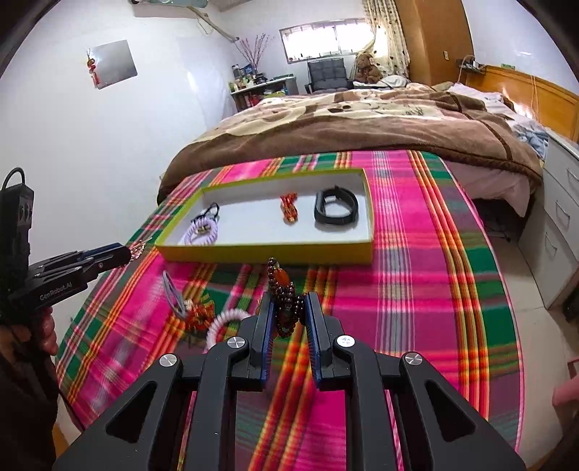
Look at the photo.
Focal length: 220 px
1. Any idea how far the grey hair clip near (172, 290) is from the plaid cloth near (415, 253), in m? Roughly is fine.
0.25 m
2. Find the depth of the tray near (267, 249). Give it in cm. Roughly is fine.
22 cm
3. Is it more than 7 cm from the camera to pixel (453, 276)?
Yes
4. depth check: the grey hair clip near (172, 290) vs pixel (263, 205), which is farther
Pixel (263, 205)
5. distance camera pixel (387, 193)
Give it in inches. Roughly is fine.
11 in
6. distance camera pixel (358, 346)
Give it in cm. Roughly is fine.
7 cm
